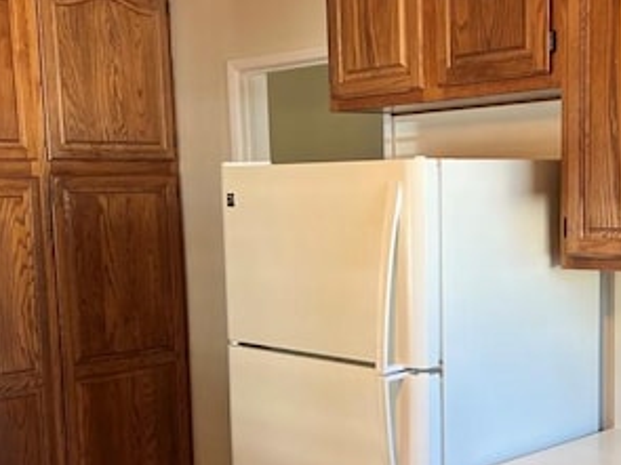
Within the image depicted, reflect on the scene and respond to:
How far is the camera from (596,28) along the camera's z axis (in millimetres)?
2362

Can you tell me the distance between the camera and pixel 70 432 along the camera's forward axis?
375 cm

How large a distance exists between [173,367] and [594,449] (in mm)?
1998

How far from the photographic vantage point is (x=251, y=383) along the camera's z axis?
2654 millimetres

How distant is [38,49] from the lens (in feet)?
12.1

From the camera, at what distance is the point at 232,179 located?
2.69 metres

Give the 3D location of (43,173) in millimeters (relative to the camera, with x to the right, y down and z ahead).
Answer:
(-946, -205, 3686)

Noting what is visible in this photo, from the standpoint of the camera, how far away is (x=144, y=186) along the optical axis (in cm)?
395

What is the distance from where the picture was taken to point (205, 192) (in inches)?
157

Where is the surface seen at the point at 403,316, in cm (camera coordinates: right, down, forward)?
(21, 19, 226)

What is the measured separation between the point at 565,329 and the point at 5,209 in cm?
202

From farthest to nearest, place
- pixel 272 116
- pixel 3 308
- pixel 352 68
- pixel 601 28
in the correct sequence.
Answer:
pixel 272 116 > pixel 3 308 > pixel 352 68 > pixel 601 28

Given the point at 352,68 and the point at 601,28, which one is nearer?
the point at 601,28

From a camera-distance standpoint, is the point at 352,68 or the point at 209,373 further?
the point at 209,373

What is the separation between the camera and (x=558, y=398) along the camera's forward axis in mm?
2577

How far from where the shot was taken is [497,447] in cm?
240

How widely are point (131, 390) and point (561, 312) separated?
6.38 feet

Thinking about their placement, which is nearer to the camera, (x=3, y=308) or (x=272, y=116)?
(x=3, y=308)

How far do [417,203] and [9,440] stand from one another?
206 centimetres

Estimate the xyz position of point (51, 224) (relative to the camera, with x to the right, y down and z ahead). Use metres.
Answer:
(-0.92, -0.03, 3.70)

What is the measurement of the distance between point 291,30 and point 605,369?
1.62m

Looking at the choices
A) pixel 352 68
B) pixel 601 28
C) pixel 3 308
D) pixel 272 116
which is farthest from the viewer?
pixel 272 116

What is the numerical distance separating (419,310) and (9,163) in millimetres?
1920
